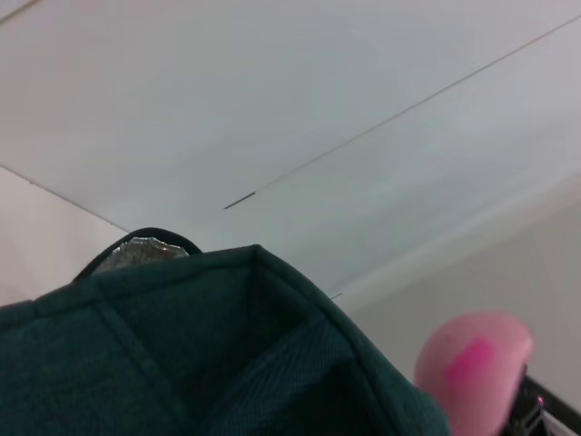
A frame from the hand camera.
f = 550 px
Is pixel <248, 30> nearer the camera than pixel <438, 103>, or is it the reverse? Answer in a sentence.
Between pixel <248, 30> and pixel <438, 103>, the one more in the foreground is pixel <248, 30>.
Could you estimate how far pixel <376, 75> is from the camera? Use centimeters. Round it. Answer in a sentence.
Seen from the camera, pixel <376, 75> lies at a depth of 55cm.
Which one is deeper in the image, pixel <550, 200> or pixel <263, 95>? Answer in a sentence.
Looking at pixel <263, 95> and pixel <550, 200>, the one further back is pixel <550, 200>.
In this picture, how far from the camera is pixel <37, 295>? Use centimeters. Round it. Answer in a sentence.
Measured from the camera, pixel <37, 295> is 43cm away.
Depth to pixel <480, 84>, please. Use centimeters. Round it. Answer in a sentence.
By my estimate, pixel <480, 84> is 65cm from the camera.
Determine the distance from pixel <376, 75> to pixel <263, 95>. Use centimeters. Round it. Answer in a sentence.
Going straight from pixel <376, 75> to pixel <263, 95> covers 12cm.
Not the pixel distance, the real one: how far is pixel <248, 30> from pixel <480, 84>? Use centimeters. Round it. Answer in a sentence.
The real-world distance between pixel <248, 30> and pixel <480, 84> is approximately 34cm.
